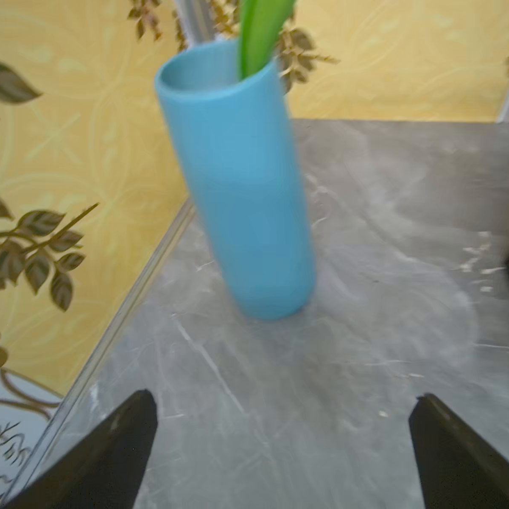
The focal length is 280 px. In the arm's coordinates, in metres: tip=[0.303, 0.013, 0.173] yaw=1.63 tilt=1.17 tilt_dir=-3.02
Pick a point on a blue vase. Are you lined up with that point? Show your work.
Blue vase: pixel (226, 115)
Spot straight below the gripper: (307, 461)
Gap right in the picture ≈ -0.026 m
Gap up in the picture ≈ 0.134 m
Picture right, in the arm's axes = (cos(yaw), sin(yaw)) = (cos(1.63), sin(1.63)) = (-0.059, 0.998)
Picture up, in the arm's axes = (-sin(yaw), cos(yaw)) = (-0.998, -0.059)
Move = gap right × picture right + gap up × picture up = -0.026 × (-0.059, 0.998) + 0.134 × (-0.998, -0.059) = (-0.132, -0.034) m
New position = tip + move = (0.303, 0.013) + (-0.132, -0.034) = (0.171, -0.021) m
Distance to move = √((-0.132)² + (-0.034)²) = 0.136 m
Lined up (within 0.02 m)? 0.136 ≥ 0.02, so no
